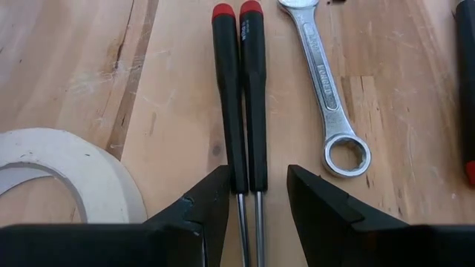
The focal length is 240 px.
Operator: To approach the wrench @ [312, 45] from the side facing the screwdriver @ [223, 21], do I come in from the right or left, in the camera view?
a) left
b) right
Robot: a) left
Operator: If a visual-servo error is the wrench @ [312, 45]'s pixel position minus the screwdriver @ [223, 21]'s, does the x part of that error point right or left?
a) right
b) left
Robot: a) right
